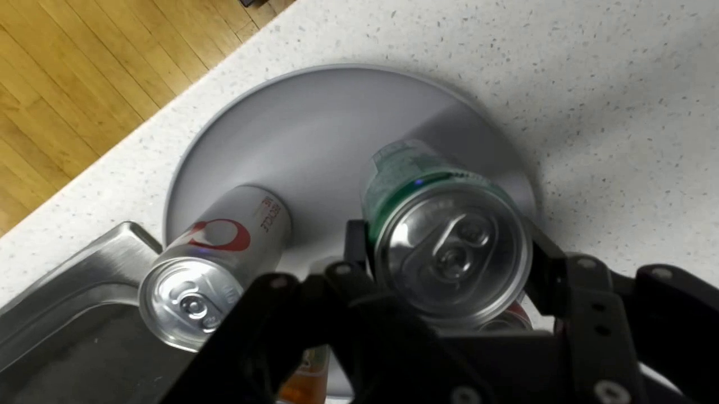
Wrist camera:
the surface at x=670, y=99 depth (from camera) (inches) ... 10.8
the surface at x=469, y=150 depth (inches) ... 10.9
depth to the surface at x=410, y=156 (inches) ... 7.1
